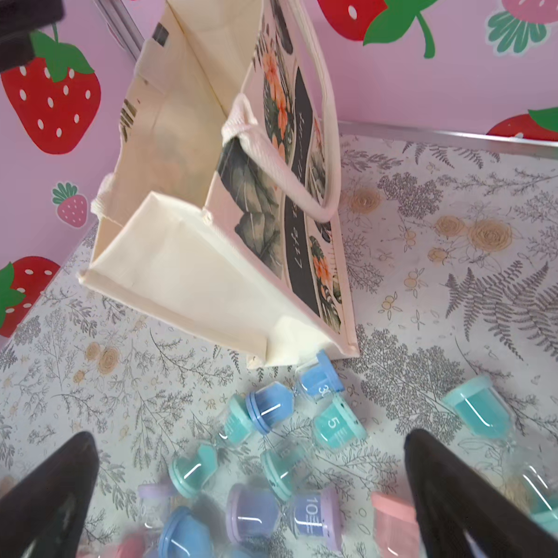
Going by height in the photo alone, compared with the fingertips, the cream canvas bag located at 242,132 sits higher.
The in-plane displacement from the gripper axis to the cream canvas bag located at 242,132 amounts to 0.5 cm left and 7.5 cm up.
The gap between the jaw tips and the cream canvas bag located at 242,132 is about 14.7 cm.
